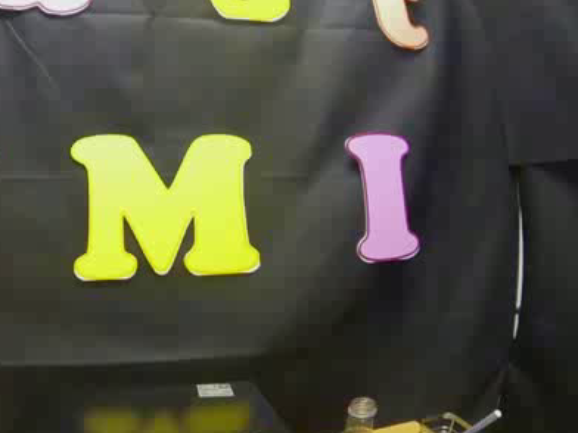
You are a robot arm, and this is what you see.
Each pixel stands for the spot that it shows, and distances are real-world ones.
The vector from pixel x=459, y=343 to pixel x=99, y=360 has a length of 75.9 centimetres.
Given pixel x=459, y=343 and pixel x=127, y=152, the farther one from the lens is pixel x=459, y=343.
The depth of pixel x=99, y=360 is 70.9 centimetres.
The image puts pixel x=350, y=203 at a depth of 92.2 centimetres.
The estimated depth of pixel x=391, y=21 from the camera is 98.9 centimetres.
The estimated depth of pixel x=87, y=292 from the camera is 71.8 centimetres.
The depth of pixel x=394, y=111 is 97.4 centimetres.
